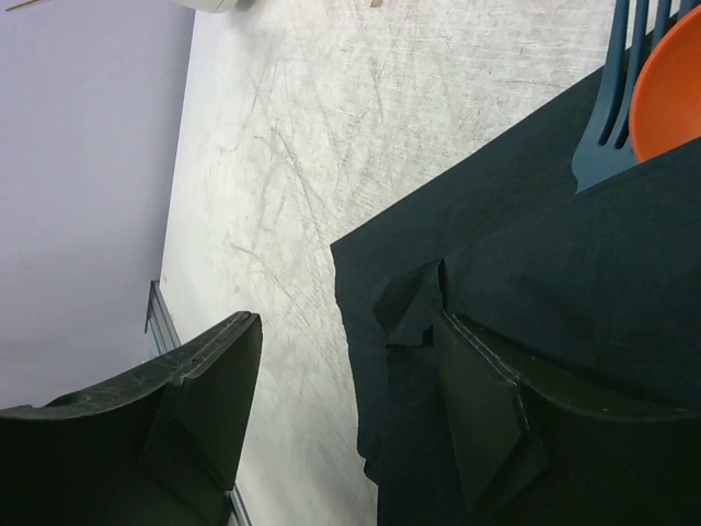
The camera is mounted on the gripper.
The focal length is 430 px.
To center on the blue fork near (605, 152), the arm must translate right.
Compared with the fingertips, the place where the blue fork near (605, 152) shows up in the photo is higher.
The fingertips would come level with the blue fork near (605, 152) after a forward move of 1.3 cm.
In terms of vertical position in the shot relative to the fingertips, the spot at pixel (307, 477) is further down.
